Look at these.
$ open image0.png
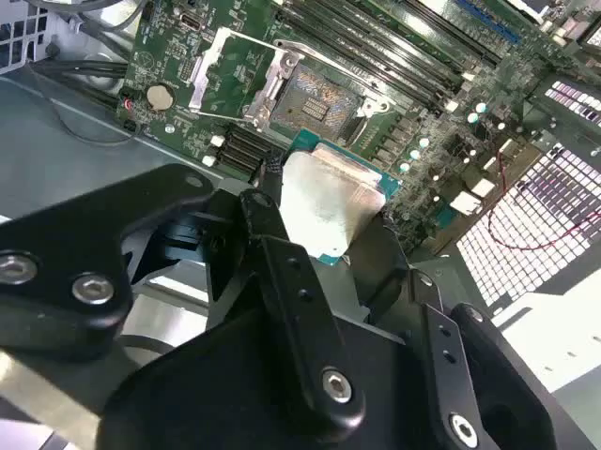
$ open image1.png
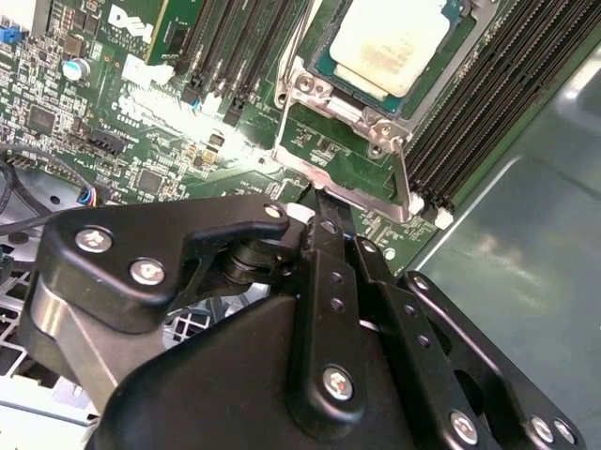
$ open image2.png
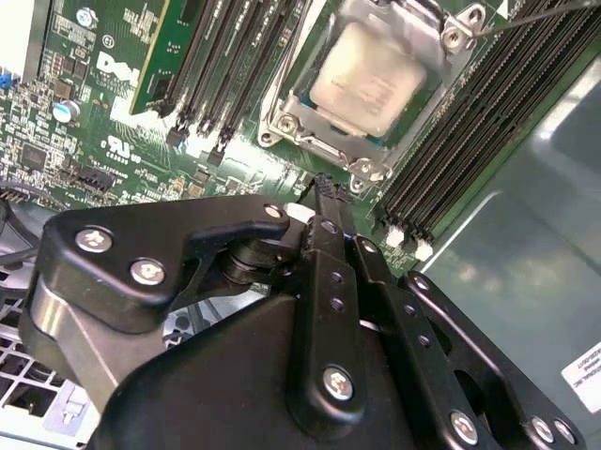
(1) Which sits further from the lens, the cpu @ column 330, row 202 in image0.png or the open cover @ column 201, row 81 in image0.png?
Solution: open cover
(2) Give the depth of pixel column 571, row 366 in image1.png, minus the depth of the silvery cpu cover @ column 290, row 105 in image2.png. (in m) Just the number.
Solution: -0.047
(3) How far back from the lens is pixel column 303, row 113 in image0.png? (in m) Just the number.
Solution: 0.300
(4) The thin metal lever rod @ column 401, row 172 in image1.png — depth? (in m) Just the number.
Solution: 0.195
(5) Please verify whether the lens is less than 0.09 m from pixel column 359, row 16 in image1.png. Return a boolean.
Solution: False
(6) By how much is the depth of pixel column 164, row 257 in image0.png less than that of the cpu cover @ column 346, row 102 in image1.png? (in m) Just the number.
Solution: 0.076
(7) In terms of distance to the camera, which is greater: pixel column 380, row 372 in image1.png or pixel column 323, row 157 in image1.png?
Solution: pixel column 323, row 157 in image1.png
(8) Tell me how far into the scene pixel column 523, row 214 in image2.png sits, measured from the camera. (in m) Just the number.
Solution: 0.179
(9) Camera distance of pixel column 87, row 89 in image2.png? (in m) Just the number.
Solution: 0.175
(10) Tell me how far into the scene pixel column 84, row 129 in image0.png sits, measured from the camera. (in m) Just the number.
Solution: 0.287
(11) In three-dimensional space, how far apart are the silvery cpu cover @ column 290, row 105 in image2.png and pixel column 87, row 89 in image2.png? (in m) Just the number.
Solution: 0.097
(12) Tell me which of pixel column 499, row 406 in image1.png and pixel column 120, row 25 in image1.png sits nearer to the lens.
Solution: pixel column 499, row 406 in image1.png
